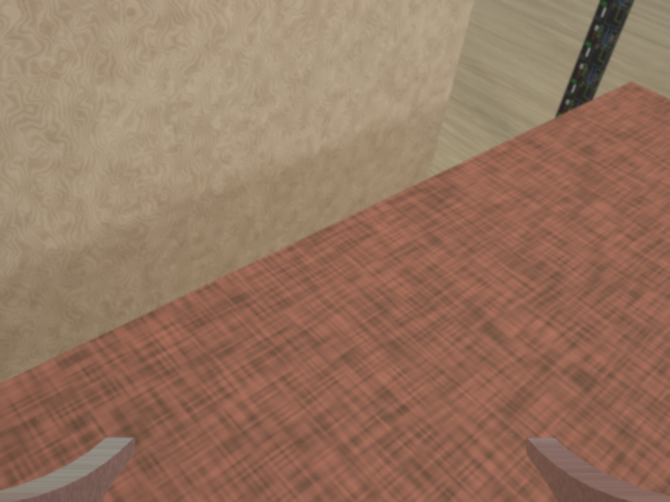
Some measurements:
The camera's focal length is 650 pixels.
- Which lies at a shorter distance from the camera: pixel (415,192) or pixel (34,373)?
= pixel (34,373)
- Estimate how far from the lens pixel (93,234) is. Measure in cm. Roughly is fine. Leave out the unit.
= 71
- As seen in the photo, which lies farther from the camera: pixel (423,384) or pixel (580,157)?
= pixel (580,157)
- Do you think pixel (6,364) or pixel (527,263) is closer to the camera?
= pixel (527,263)
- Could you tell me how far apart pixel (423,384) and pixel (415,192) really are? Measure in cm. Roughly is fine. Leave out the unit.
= 21
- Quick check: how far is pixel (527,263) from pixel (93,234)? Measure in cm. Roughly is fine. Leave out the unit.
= 46
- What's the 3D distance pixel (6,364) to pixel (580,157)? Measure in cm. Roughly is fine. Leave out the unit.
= 66
